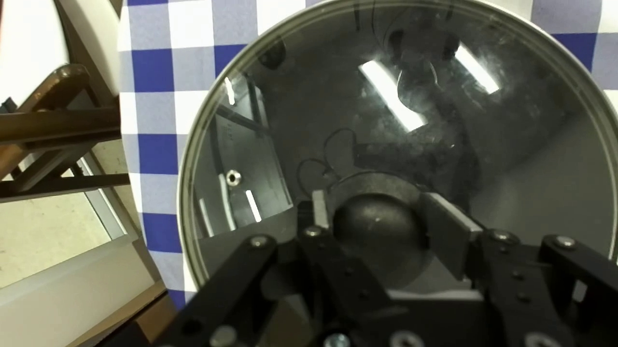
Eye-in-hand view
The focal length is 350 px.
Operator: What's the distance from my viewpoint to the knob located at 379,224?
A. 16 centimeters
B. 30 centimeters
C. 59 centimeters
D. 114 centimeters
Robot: A
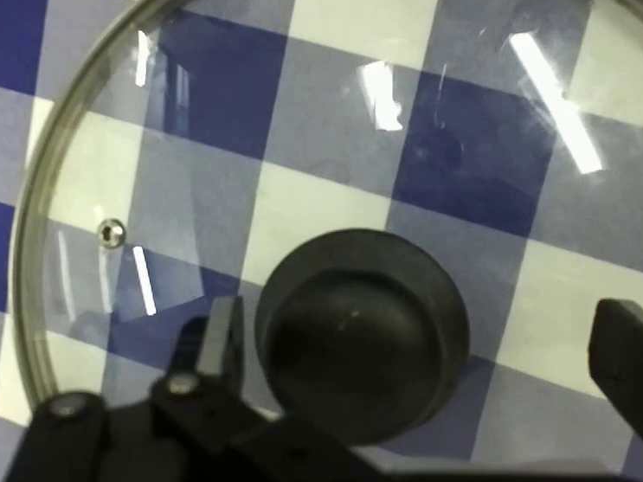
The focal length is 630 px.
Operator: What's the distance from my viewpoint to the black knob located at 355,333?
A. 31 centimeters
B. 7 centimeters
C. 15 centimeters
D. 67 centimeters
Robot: C
